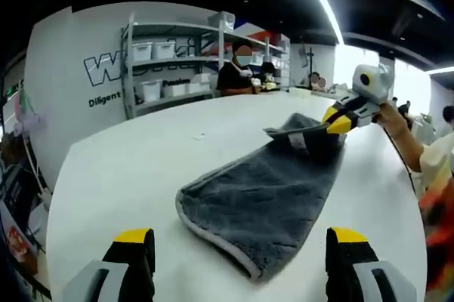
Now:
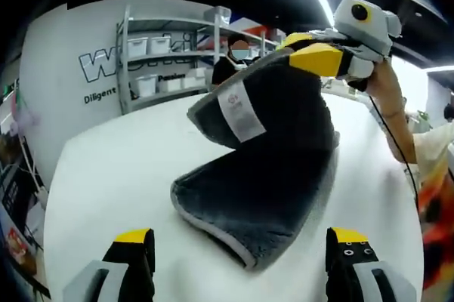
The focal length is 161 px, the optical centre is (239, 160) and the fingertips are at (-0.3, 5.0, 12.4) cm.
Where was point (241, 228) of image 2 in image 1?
[247, 240]
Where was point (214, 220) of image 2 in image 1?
[219, 231]
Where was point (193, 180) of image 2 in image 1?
[198, 189]
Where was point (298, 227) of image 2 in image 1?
[302, 237]
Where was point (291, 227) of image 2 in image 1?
[297, 238]
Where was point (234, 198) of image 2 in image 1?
[240, 208]
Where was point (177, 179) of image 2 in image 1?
[183, 187]
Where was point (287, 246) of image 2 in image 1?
[292, 257]
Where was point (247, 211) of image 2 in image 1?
[253, 222]
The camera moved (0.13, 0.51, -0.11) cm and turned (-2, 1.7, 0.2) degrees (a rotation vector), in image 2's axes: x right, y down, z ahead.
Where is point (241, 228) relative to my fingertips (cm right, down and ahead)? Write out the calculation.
Same point in image 1: (247, 240)
Lens distortion: small
Without the rotation = (247, 240) rotated by (2, -1.7, -0.2) degrees = (242, 233)
Parallax in y = 233 - 228 = 5 px, too small to triangulate
Depth ≈ 13.9 cm
Right of the camera ≈ 0.2 cm
Down from the camera ≈ 6.3 cm
Offset = (right, down, depth) - fingertips = (0.2, 6.3, 13.9) - (-0.3, 5.0, 12.4) = (0.5, 1.3, 1.5) cm
If I closed now, would that point be between the fingertips? maybe
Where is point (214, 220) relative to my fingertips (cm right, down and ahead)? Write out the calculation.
Same point in image 1: (219, 231)
Lens distortion: small
Without the rotation = (219, 231) rotated by (2, -1.7, -0.2) degrees = (215, 225)
Parallax in y = 225 - 220 = 5 px, too small to triangulate
Depth ≈ 15.0 cm
Right of the camera ≈ -2.5 cm
Down from the camera ≈ 5.9 cm
Offset = (right, down, depth) - fingertips = (-2.5, 5.9, 15.0) - (-0.3, 5.0, 12.4) = (-2.2, 0.9, 2.6) cm
If I closed now, would that point be between the fingertips? no
